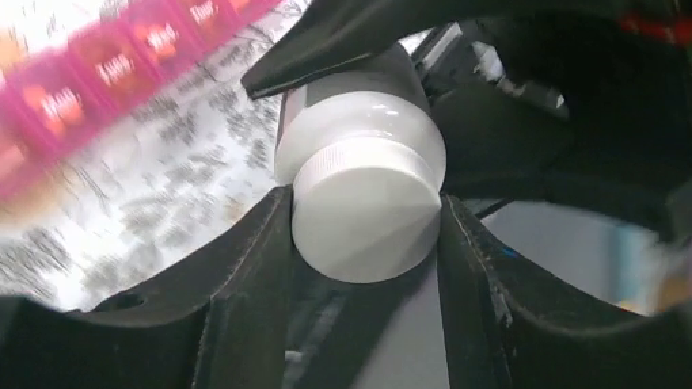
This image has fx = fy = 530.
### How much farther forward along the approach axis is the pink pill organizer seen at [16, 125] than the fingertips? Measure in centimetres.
6.0 centimetres

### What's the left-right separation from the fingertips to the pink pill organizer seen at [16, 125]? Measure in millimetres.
Left: 144 millimetres

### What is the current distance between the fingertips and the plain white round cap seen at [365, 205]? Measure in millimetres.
19 millimetres

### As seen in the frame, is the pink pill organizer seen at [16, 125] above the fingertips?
Yes

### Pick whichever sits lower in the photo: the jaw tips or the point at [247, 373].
The point at [247, 373]

